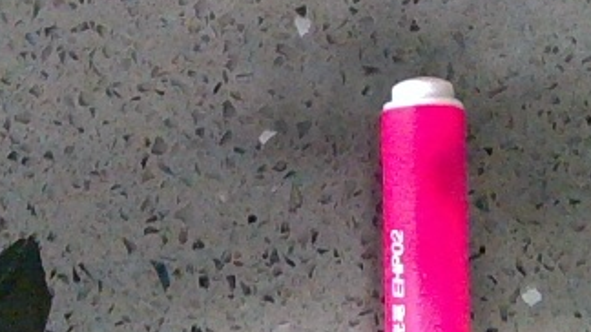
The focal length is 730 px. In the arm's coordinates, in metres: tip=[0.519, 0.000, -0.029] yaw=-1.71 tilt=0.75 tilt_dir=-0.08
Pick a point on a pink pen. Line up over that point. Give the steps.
Pink pen: pixel (425, 311)
Spot straight below the gripper: (327, 264)
Gap right in the image ≈ 0.017 m
Gap up in the image ≈ -0.008 m
Image right, in the arm's axes = (cos(yaw), sin(yaw)) = (cos(-1.71), sin(-1.71)) = (-0.139, -0.990)
Image up, in the arm's axes = (-sin(yaw), cos(yaw)) = (0.990, -0.139)
Move = gap right · image right + gap up · image up = 0.017 · (-0.139, -0.990) + (-0.008) · (0.990, -0.139) = (-0.010, -0.016) m
Target = tip + move = (0.519, 0.000) + (-0.010, -0.016) = (0.509, -0.016) m
Length of the move = √((-0.010)² + (-0.016)²) = 0.019 m
Lined up to begin with (within 0.02 m)? 0.019 < 0.02, so yes
